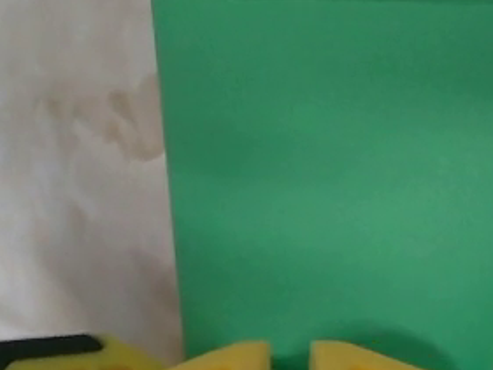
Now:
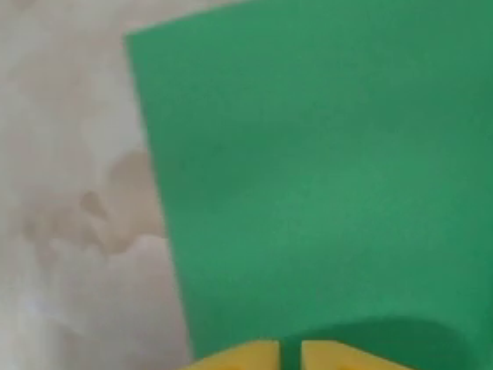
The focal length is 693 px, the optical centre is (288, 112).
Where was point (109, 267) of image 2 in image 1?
[129, 167]
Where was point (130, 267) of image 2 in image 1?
[150, 175]
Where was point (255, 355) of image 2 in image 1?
on the gripper
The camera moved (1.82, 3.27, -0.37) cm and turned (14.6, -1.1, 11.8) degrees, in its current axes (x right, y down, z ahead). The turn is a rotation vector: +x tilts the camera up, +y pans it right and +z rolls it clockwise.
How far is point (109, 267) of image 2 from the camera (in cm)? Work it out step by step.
Same point in image 1: (129, 167)
Lens distortion: small
Corrected for the turn = (129, 167) rotated by (-14.6, 1.1, -11.8) degrees = (168, 383)
Parallax in y = 383 − 267 = 116 px
Pixels from centre = 383 − 112 = 271 px
Depth = (focal length × move down − pixels from centre × move ahead) ÷ parallax = (693 × 3.27 − 271 × (-0.37)) ÷ 116 = (2266.11 − (-100.27)) ÷ 116 = 2366.38 ÷ 116 = 20.4 cm
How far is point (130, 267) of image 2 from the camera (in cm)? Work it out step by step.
Same point in image 1: (150, 175)
Lens distortion: small
Corrected for the turn = (150, 175) rotated by (-14.6, 1.1, -11.8) degrees = (191, 388)
Parallax in y = 388 − 267 = 121 px
Pixels from centre = 388 − 112 = 276 px
Depth = (focal length × move down − pixels from centre × move ahead) ÷ parallax = (693 × 3.27 − 276 × (-0.37)) ÷ 121 = (2266.11 − (-102.12)) ÷ 121 = 2368.23 ÷ 121 = 19.6 cm
